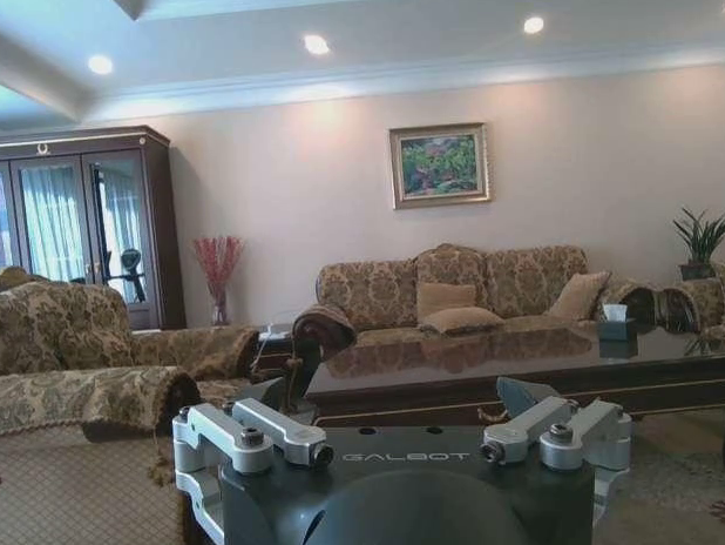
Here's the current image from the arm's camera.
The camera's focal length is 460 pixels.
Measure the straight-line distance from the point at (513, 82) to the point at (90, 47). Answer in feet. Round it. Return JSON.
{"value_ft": 10}
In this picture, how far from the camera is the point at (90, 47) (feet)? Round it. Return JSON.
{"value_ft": 10}
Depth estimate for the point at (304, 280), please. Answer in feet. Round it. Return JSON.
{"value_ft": 12}
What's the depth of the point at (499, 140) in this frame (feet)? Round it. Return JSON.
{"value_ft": 12}
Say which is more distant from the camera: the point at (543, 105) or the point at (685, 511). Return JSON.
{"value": "point at (543, 105)"}
